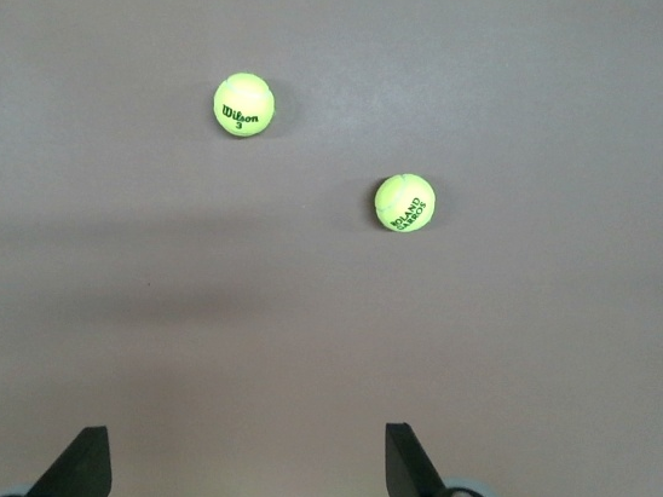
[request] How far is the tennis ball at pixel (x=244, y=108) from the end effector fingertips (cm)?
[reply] The gap is 41.0 centimetres.
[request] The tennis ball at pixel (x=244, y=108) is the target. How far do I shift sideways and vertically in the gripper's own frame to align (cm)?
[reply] The gripper should go 2.2 centimetres left and 18.5 centimetres up.
